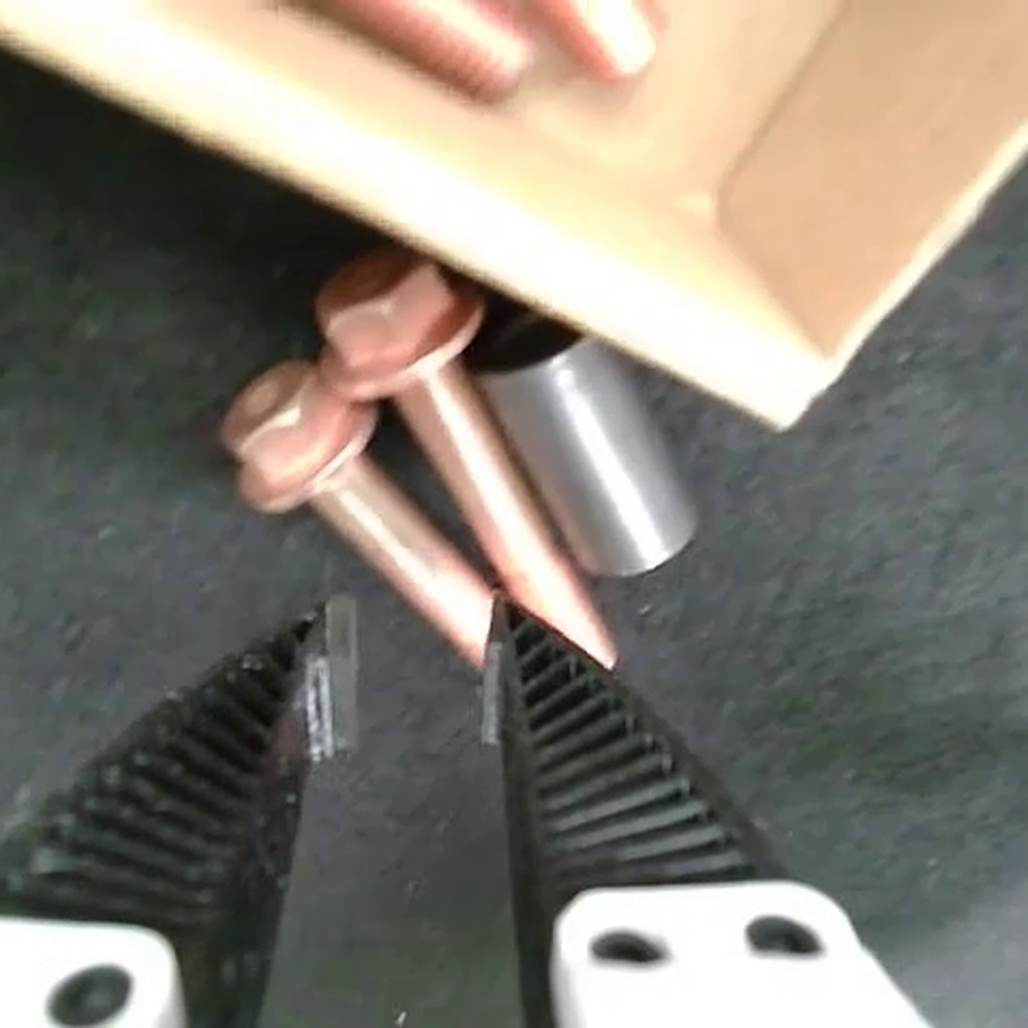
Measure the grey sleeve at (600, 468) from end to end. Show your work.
True size ≈ 3.6 cm
Opposite edges: (512, 312), (655, 566)
Apparent size = √((655 - 512)² + (566 - 312)²) = 291 px
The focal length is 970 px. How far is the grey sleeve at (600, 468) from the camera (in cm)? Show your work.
Depth = focal length · true size / apparent size = 970 · 3.6 / 291 = 12.0 cm
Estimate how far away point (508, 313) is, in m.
0.114
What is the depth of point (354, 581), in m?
0.139
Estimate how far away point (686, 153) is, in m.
0.107
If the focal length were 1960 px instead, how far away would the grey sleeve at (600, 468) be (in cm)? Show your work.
Depth = focal length · true size / apparent size = 1960 · 3.6 / 291 = 24.2 cm
